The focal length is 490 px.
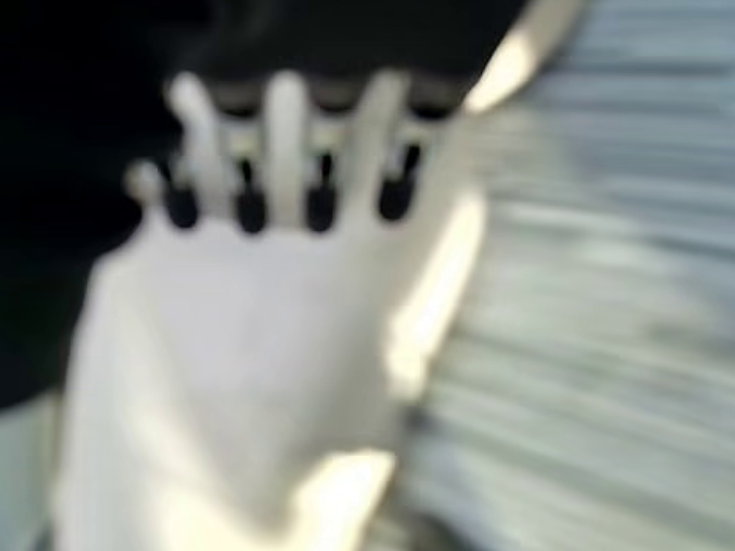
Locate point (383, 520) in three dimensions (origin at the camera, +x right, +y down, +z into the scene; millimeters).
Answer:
(16, 261, 520)

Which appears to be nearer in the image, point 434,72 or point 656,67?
point 434,72

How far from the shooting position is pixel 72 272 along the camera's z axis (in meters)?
0.110

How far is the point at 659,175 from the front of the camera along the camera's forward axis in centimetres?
61.0

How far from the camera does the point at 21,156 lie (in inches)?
2.75

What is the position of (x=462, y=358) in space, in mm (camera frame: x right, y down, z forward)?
(106, 94, 573)

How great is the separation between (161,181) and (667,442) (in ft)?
1.673

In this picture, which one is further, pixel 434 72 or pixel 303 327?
pixel 303 327

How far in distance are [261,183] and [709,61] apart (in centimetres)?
65.3

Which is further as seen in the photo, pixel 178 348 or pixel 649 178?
pixel 649 178

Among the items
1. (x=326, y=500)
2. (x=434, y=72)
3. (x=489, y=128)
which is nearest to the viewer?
(x=434, y=72)

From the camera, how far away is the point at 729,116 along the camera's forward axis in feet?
2.031

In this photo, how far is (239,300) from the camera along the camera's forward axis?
0.527 meters

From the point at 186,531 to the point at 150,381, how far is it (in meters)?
0.161

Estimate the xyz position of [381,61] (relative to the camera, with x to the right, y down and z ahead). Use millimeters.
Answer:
(3, -49, 119)

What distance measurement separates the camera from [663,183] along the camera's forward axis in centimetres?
60.5

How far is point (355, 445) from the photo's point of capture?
0.483 metres

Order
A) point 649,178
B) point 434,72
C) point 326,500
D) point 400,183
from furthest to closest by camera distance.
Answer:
point 649,178, point 326,500, point 400,183, point 434,72

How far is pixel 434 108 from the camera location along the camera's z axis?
0.108 meters

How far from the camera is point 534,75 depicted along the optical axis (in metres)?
0.701

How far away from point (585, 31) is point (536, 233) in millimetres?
295

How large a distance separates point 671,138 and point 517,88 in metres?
0.188

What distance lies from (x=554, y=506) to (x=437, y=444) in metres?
0.120
